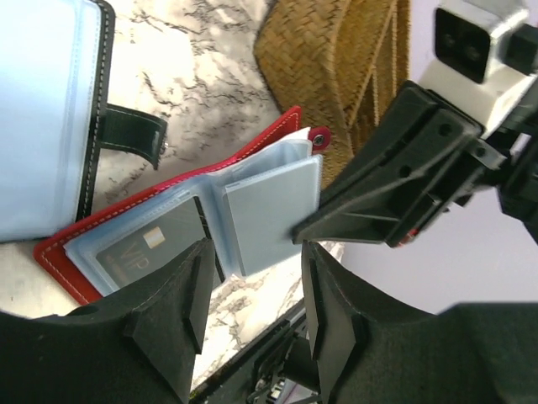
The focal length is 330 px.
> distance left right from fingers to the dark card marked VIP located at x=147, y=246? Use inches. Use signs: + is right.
-2.2
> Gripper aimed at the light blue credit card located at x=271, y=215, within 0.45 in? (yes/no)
no
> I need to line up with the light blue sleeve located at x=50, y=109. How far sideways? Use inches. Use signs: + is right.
-3.1
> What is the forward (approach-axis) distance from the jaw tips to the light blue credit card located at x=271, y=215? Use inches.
1.5
